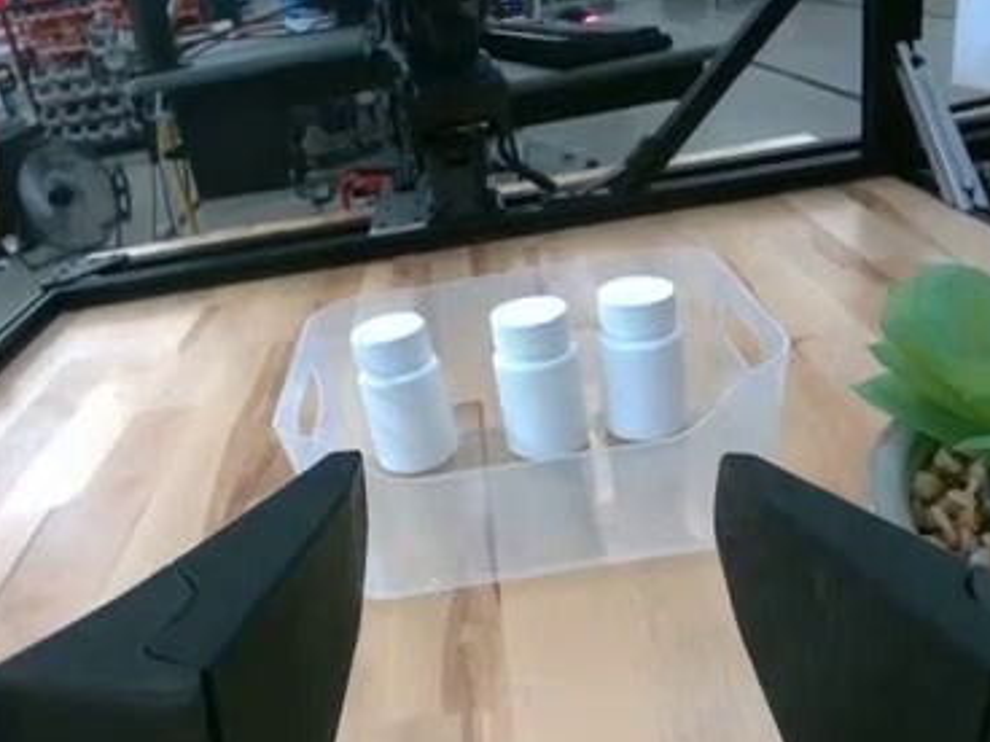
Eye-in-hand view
> Seen from the reverse side of a transparent slide of this photo, which side of the white cap at 633,299 is the bottle at 412,426 on: left or right?
Options: left | right
right
> In a Ken Burns effect going from the bottle at 412,426 to the white cap at 633,299, does the view drift left or right?
Options: left | right
right
